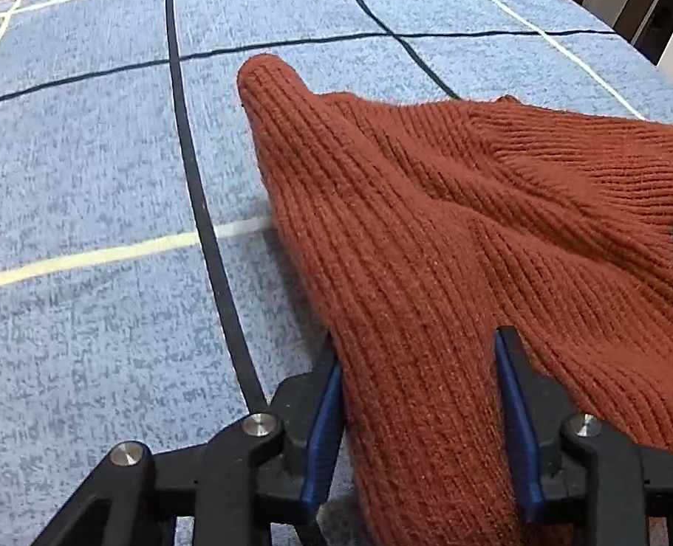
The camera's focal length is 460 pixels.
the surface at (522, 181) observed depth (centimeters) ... 15.9
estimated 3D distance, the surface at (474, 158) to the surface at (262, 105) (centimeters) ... 8.3
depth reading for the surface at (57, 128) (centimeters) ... 21.8
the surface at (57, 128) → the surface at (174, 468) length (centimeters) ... 22.3
